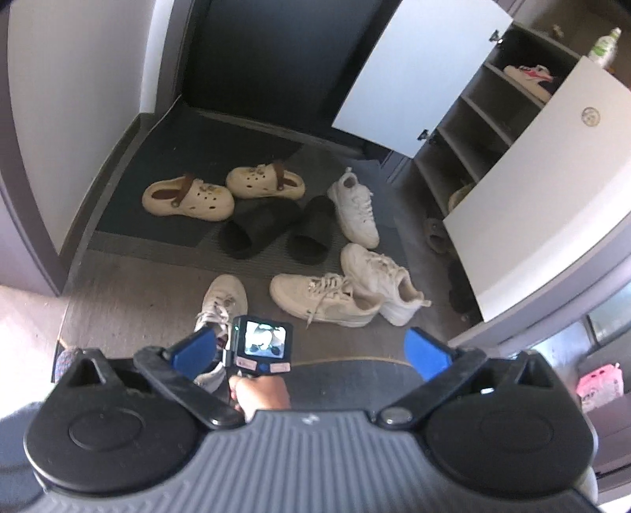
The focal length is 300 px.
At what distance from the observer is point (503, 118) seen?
94.0cm

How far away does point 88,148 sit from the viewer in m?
0.539

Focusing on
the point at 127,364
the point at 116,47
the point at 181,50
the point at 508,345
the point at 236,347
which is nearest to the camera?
the point at 127,364

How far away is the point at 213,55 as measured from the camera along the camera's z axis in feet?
2.909

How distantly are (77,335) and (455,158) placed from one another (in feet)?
4.799

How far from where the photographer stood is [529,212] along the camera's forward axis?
2.067ft

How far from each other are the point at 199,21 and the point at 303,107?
584 millimetres

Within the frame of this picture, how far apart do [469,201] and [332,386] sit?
2.293 feet

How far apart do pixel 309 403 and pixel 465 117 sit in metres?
1.161

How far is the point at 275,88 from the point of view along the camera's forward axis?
3.435ft

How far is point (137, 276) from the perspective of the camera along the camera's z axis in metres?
0.610

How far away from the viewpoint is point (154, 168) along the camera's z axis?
799 mm

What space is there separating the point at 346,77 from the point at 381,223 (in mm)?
629

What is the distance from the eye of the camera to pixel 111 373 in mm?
68

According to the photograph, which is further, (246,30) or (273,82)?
(273,82)

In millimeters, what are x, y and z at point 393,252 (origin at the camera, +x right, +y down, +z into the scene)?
(289, -32, 1015)

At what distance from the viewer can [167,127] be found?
90.5 cm

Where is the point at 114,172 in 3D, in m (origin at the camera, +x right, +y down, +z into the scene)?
(-0.610, -0.274, 0.725)

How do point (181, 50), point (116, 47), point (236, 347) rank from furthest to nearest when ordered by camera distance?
point (181, 50) > point (116, 47) > point (236, 347)

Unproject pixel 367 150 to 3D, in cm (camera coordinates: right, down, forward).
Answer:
(26.6, -52.9, 132.0)

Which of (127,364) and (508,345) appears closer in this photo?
(127,364)

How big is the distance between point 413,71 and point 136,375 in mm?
1121

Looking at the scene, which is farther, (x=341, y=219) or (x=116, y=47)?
(x=341, y=219)
